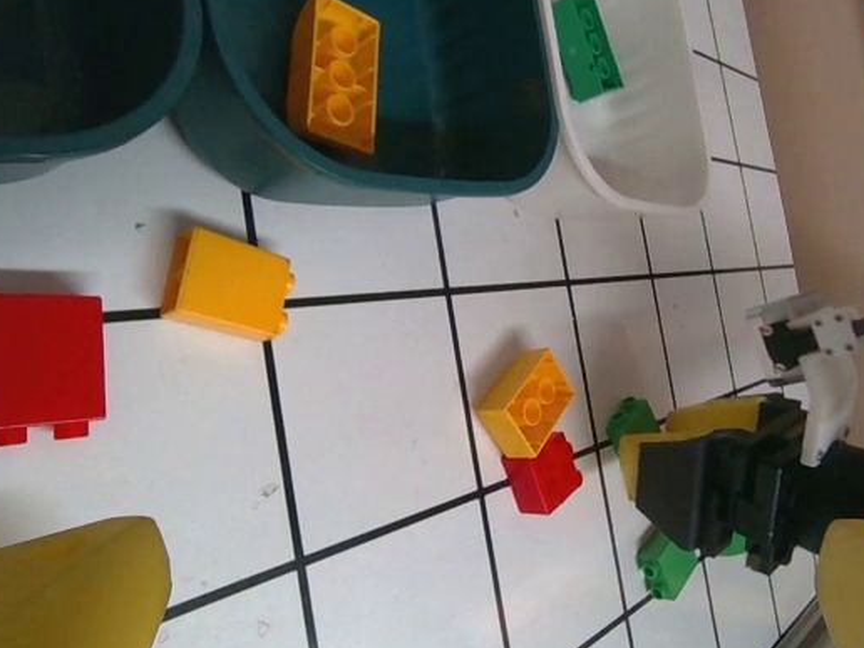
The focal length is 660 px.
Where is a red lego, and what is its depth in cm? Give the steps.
Location: (41, 365)
Edge pixels: (38, 295), (41, 424)
Apparent size = sqrt((41 - 38)^2 + (424 - 295)^2) = 129 px
Real size: about 3.7 cm
Distance from the camera = focal length * real size / apparent size = 660 * 3.7 / 129 = 18.9 cm
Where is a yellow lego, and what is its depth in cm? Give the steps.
Location: (226, 285)
Edge pixels: (170, 270), (283, 298)
Apparent size = sqrt((283 - 170)^2 + (298 - 270)^2) = 116 px
Real size: about 4.0 cm
Distance from the camera = focal length * real size / apparent size = 660 * 4.0 / 116 = 22.8 cm
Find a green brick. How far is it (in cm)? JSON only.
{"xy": [591, 71], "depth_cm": 41.6}
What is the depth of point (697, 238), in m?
0.53
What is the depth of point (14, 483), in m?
0.19
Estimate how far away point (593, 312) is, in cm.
41.6
